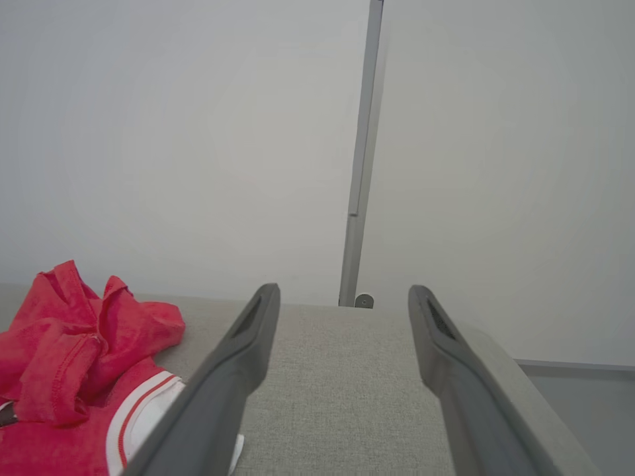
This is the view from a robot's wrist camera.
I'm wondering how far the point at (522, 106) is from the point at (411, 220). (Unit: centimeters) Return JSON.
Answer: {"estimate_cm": 30.0}
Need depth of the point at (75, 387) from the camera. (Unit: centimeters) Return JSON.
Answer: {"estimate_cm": 23.8}
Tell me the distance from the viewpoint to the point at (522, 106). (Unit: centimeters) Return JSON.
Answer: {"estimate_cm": 58.9}
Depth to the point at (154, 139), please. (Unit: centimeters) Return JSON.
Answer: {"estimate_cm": 57.9}
